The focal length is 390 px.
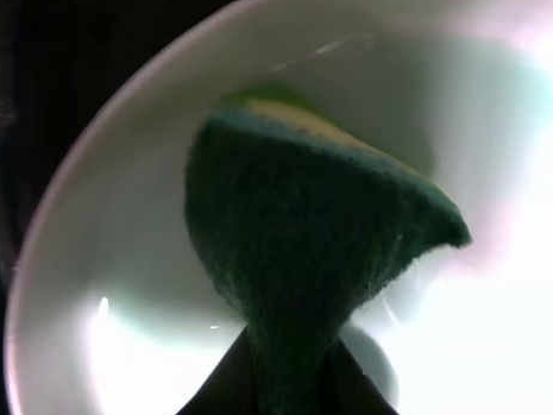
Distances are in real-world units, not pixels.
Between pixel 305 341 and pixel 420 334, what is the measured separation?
0.164 ft

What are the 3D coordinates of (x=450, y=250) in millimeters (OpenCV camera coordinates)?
(48, 12, 104)

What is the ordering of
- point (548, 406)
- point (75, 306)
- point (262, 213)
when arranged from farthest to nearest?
point (548, 406) > point (75, 306) > point (262, 213)

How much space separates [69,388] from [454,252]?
10.8 cm

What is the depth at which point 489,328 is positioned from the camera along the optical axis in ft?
0.361

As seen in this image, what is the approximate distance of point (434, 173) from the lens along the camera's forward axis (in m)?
0.097

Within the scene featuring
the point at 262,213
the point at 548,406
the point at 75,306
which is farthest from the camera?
the point at 548,406

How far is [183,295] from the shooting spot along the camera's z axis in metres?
0.100

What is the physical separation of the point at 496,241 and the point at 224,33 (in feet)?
0.286

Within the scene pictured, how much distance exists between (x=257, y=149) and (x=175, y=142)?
0.081 ft

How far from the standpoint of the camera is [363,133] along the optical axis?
3.64 inches

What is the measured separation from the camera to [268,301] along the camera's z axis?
76 mm

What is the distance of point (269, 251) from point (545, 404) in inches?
4.54

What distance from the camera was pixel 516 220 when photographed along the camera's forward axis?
10.0cm

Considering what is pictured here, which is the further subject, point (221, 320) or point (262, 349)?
point (221, 320)

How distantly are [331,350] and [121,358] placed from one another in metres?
0.061

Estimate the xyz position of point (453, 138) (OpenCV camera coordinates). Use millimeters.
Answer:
(44, -17, 94)

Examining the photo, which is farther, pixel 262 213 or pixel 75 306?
pixel 75 306

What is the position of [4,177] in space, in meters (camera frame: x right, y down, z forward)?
(-0.062, -0.007, 0.090)

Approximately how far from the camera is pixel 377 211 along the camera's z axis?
0.076 metres

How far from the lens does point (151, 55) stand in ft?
0.282

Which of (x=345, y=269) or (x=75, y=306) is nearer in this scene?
(x=345, y=269)

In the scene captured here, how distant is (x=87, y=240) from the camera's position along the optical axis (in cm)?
9.4
